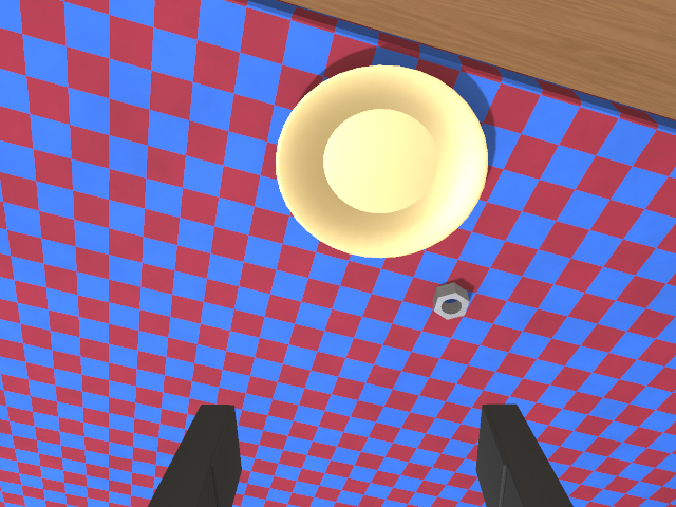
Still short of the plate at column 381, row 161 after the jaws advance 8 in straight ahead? yes
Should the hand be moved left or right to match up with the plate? right
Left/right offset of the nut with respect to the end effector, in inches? 3.2 in to the right
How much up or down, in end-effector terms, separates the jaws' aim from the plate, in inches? 0.7 in up
